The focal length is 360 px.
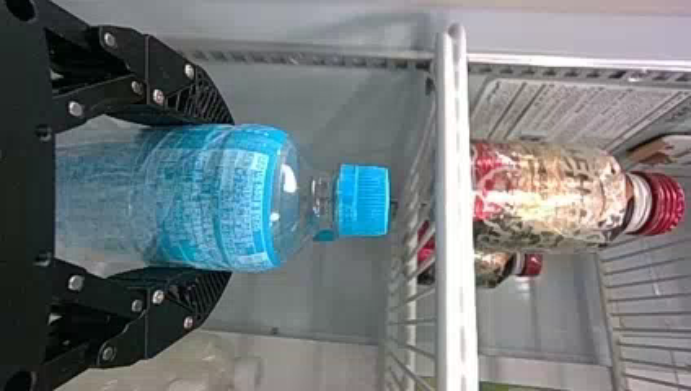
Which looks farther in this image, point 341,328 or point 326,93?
point 341,328

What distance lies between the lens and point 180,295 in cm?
13.9

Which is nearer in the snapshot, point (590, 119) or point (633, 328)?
point (590, 119)

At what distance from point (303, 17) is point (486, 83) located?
0.133 metres

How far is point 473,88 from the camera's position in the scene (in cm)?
25.7

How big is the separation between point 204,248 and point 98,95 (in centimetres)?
6.7

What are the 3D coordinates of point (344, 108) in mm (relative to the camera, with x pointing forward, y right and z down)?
(293, -5, -71)

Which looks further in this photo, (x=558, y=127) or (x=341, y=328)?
(x=341, y=328)

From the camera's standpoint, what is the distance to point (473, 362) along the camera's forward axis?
0.431 ft

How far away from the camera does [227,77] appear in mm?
265

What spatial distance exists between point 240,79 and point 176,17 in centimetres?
5.9

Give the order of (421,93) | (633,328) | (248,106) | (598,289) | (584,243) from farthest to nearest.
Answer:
(598,289), (633,328), (248,106), (421,93), (584,243)

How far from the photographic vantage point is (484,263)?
0.324 m

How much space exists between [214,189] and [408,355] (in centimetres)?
22.1

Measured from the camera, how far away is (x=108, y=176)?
15.0 cm

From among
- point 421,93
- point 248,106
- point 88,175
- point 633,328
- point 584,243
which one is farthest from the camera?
point 633,328

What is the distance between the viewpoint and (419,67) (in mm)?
238

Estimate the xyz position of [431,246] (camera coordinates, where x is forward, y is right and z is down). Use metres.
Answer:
(0.330, 0.074, 0.049)

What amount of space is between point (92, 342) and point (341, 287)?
401mm

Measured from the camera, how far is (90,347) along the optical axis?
0.337 feet

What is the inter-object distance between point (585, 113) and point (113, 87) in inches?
12.03

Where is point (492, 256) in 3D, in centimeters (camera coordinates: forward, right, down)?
(32.4, 13.0, 5.8)

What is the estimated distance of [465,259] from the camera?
143 millimetres
